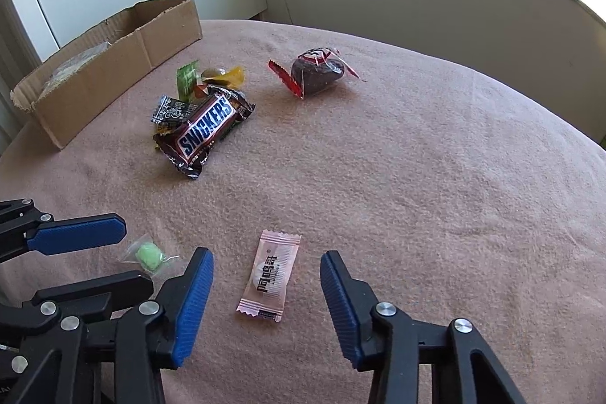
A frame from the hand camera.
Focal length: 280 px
If both were the same real size, which would look smaller in the photo: the red-ended packet at [317, 68] or the pink sachet at [265, 291]?
the red-ended packet

Treating the picture as a map oriented with north at the top, which is further south: the pink sachet at [265, 291] or the red-ended packet at [317, 68]?
the pink sachet

